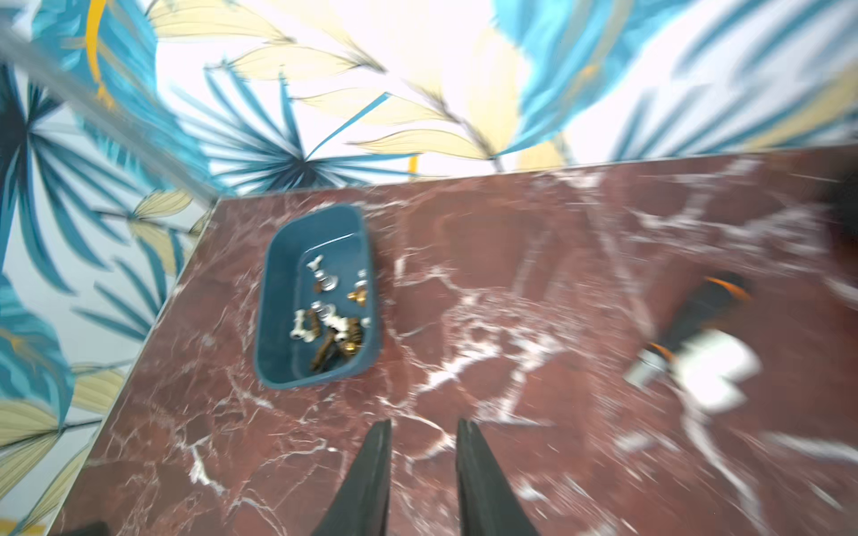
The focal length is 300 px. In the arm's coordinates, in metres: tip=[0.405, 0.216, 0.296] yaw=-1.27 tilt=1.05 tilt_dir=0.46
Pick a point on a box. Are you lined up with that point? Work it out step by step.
Box: pixel (278, 297)
Spot straight below the gripper: (490, 458)
Offset right in the picture ≈ -0.291 m
Offset up in the picture ≈ 0.194 m
Picture right, in the arm's axes = (cos(yaw), sin(yaw)) = (cos(-1.27), sin(-1.27)) = (0.296, -0.955)
Picture up, in the arm's axes = (-sin(yaw), cos(yaw)) = (0.955, 0.296)
Move = offset right * picture right + offset up * picture up = -0.291 * (0.296, -0.955) + 0.194 * (0.955, 0.296) = (0.099, 0.335) m
Goal = tip + move = (0.405, 0.216) + (0.099, 0.335) = (0.504, 0.551) m
Distance to move = sqrt(0.099^2 + 0.335^2) = 0.349 m
Lined up (within 0.02 m)? 0.349 >= 0.02, so no
